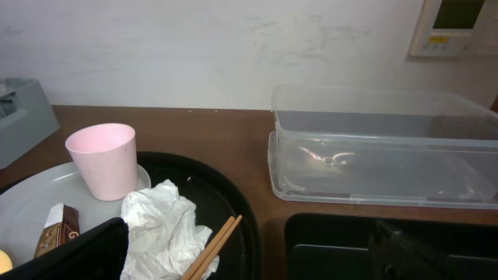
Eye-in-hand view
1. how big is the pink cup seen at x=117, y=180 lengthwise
Around 10.0 centimeters long.
